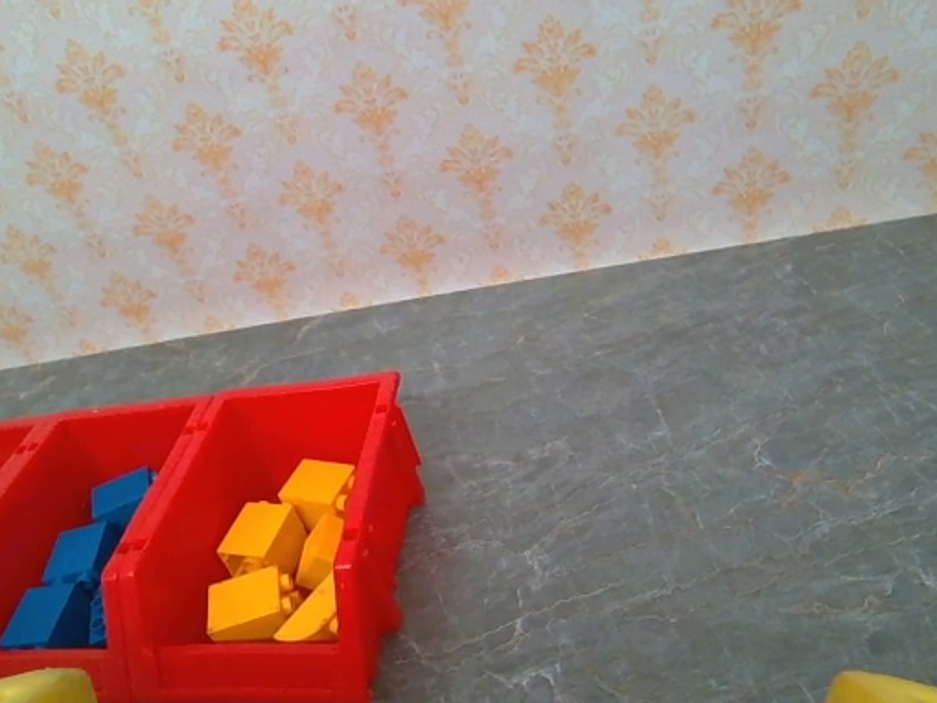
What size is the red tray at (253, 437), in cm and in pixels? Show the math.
True size ≈ 14.1 cm
Opposite edges: (126, 537), (402, 540)
Size in pixels = √((402 - 126)² + (540 - 537)²) = 276 px
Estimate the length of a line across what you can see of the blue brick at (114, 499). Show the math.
True size ≈ 3.8 cm
Opposite edges: (101, 521), (131, 471)
Size in pixels = √((131 - 101)² + (521 - 471)²) = 58 px
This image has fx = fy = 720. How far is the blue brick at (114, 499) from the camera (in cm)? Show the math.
Distance = focal length · true size / size in pixels = 720 · 3.8 / 58 = 47.2 cm
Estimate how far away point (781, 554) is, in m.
0.36
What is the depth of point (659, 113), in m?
0.55
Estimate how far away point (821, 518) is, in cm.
37.1
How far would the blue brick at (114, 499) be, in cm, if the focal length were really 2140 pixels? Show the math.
Distance = focal length · true size / size in pixels = 2140 · 3.8 / 58 = 140.2 cm
